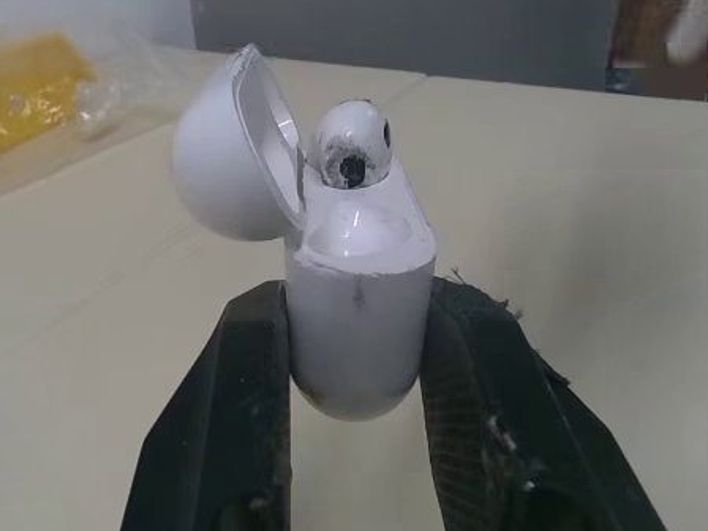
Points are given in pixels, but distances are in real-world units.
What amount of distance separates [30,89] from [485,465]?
0.569m

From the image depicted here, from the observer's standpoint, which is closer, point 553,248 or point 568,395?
point 568,395

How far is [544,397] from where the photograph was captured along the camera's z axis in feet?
0.224

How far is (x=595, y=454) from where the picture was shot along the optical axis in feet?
0.215

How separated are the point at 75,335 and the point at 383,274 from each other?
0.237 metres

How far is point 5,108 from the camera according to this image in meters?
0.486

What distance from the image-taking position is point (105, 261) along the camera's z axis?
328mm

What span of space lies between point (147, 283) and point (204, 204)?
24.6 cm

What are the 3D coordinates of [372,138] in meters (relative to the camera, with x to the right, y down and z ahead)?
(0.002, -0.017, 0.082)

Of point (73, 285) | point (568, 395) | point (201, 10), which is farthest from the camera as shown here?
point (201, 10)

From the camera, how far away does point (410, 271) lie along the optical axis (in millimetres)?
77

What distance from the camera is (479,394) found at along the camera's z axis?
2.67 inches

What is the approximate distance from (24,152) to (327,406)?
462 millimetres

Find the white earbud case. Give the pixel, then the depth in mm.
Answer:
(353, 294), 76 mm

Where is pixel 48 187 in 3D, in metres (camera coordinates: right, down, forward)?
(-0.215, -0.055, 0.412)

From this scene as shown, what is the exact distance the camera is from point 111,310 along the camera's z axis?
0.943ft

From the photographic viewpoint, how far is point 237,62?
3.16 inches

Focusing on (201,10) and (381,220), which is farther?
(201,10)
